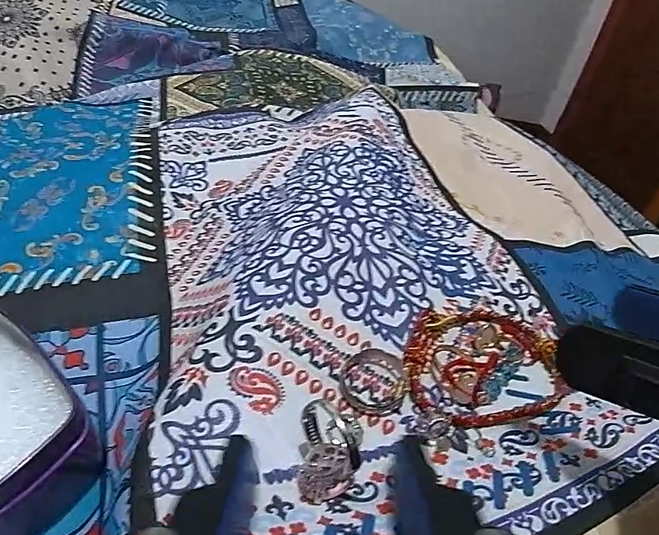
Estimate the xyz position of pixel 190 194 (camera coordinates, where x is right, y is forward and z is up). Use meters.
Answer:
(-0.080, 0.269, 0.044)

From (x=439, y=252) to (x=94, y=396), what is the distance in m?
0.156

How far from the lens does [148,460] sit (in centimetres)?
11.9

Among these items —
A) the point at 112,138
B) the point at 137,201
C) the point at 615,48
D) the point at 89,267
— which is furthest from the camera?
the point at 615,48

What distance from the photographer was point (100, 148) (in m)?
0.284

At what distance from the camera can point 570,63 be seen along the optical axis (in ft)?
6.282

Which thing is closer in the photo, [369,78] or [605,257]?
[605,257]

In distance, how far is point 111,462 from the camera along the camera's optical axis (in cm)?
14.4

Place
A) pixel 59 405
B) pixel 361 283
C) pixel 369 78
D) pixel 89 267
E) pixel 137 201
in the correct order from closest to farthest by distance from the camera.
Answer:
pixel 59 405, pixel 361 283, pixel 89 267, pixel 137 201, pixel 369 78

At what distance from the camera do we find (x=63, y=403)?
0.130 m

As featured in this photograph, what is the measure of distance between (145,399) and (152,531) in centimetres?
9.5

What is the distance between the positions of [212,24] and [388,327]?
2.190 feet

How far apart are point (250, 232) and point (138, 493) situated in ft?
0.427

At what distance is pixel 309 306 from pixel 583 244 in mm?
181

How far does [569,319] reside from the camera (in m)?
0.193

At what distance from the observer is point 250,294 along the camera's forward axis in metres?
0.167

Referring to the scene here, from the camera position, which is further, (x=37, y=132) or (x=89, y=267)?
(x=37, y=132)

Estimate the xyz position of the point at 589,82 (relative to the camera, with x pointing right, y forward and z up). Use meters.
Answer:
(1.171, 1.841, 0.884)

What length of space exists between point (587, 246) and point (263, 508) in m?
0.232

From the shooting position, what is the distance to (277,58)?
1.611 ft

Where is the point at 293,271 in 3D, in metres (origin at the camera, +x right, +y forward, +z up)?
(-0.013, 0.175, -0.001)

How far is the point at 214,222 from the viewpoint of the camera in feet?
0.792

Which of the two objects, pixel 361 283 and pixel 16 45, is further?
pixel 16 45
